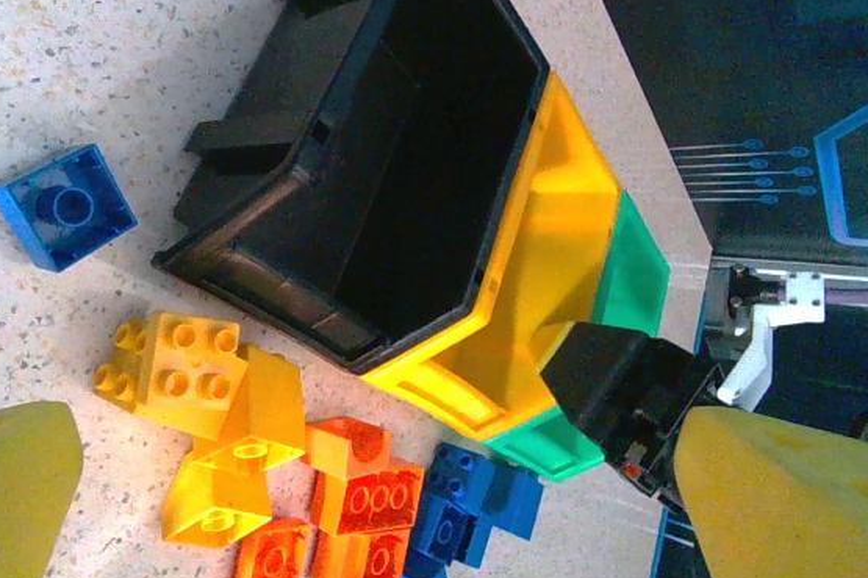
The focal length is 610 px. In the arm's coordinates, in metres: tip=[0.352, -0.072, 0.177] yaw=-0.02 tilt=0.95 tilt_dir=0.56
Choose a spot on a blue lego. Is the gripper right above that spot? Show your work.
Blue lego: at (66, 208)
Going straight down, the gripper lands at: (3, 309)
Gap right in the image ≈ 0.013 m
Gap up in the image ≈ 0.034 m
Image right, in the arm's axes = (cos(yaw), sin(yaw)) = (cos(-0.02), sin(-0.02)) = (1.000, -0.020)
Image up, in the arm's axes = (-sin(yaw), cos(yaw)) = (0.020, 1.000)
Move = gap right · image right + gap up · image up = 0.013 · (1.000, -0.020) + 0.034 · (0.020, 1.000) = (0.014, 0.034) m
Goal = tip + move = (0.352, -0.072) + (0.014, 0.034) = (0.366, -0.038) m
Length of the move = √(0.014² + 0.034²) = 0.037 m
Lined up (within 0.02 m)? 0.037 ≥ 0.02, so no
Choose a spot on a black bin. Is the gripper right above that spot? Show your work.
Black bin: at (341, 203)
Going straight down, the gripper lands at: (3, 309)
Gap right in the image ≈ 0.155 m
Gap up in the image ≈ 0.036 m
Image right, in the arm's axes = (cos(yaw), sin(yaw)) = (cos(-0.02), sin(-0.02)) = (1.000, -0.020)
Image up, in the arm's axes = (-sin(yaw), cos(yaw)) = (0.020, 1.000)
Move = gap right · image right + gap up · image up = 0.155 · (1.000, -0.020) + 0.036 · (0.020, 1.000) = (0.156, 0.033) m
Goal = tip + move = (0.352, -0.072) + (0.156, 0.033) = (0.508, -0.039) m
Length of the move = √(0.156² + 0.033²) = 0.159 m
Lined up (within 0.02 m)? 0.159 ≥ 0.02, so no
